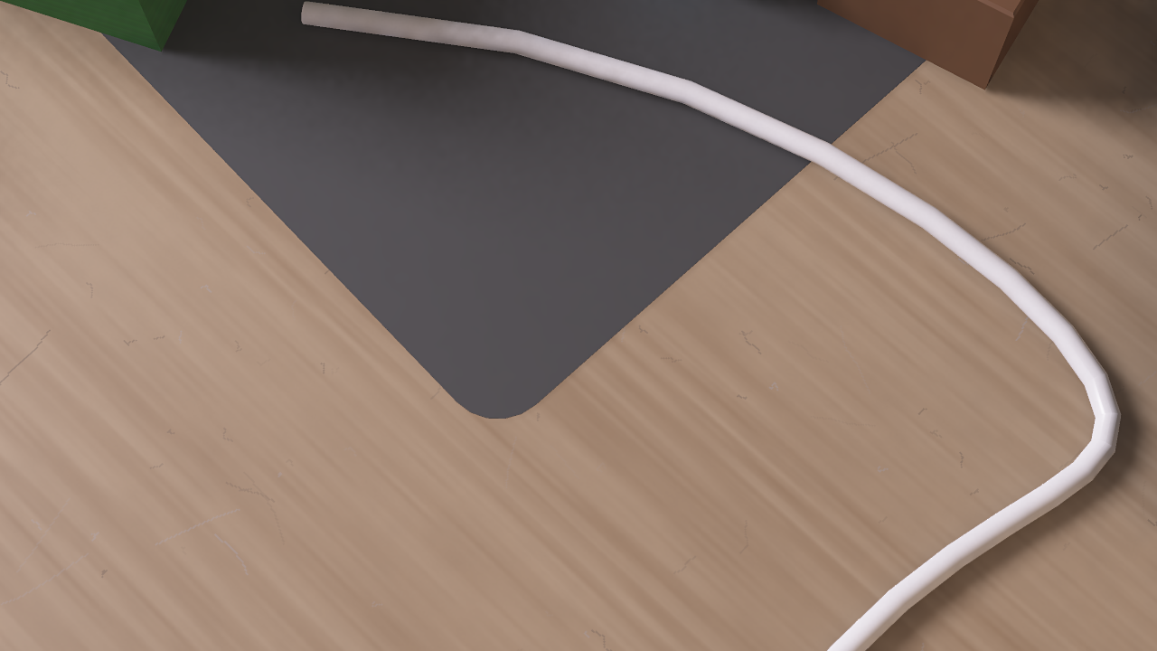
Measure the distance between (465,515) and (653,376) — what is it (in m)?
0.056

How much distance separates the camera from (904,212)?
1.482 ft

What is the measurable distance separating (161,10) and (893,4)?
0.185m

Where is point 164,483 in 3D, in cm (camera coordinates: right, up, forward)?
(-9.8, -3.7, 43.3)

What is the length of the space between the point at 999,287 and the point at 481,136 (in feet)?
0.440

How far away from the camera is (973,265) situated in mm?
447

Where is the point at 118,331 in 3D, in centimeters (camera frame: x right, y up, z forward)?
(-11.2, -0.1, 44.7)

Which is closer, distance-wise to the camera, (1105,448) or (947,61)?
(1105,448)

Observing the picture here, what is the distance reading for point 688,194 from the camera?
0.459 meters

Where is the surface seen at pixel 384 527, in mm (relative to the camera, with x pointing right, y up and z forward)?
(-45, -47, 429)

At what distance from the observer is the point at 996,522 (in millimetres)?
421

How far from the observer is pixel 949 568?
41.8 centimetres

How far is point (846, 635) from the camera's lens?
41.3cm

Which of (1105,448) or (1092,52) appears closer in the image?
(1105,448)

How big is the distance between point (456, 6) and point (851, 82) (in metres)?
0.104

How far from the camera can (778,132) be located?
45.8 cm

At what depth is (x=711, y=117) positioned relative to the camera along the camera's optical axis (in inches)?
18.37

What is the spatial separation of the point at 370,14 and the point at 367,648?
0.163 metres

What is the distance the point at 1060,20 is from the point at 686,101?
0.101 metres

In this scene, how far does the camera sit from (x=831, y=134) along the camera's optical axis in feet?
1.524

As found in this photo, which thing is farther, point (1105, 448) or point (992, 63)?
point (992, 63)
